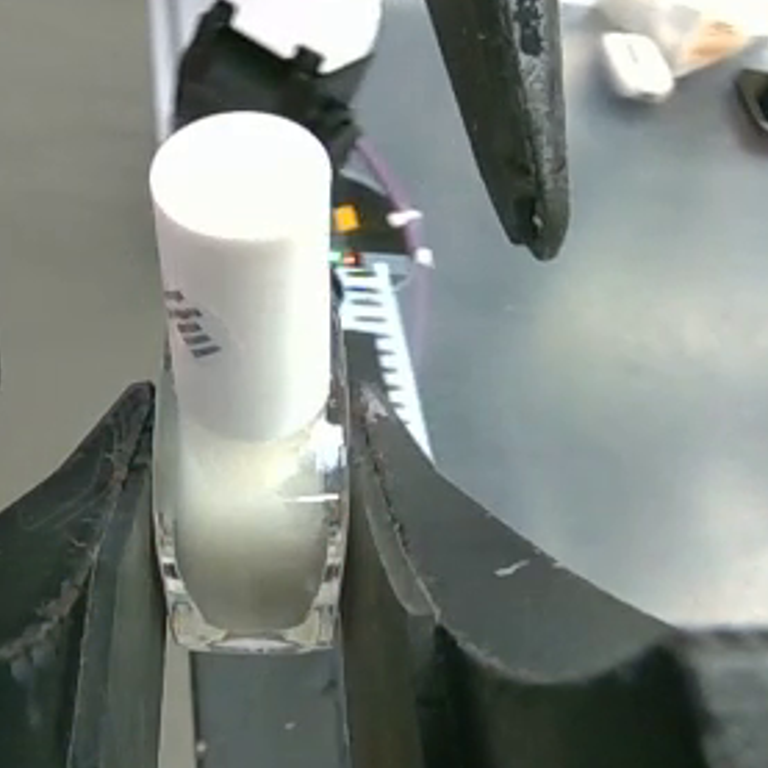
If the robot grabbed at the view's centre and missed the white cap at (242, 178), on which side of the white cap at (242, 178) did that attempt land, left or right?
=> right
If the white cap at (242, 178) were shoved to the left across the picture, would it head toward the edge or the middle?
=> the edge
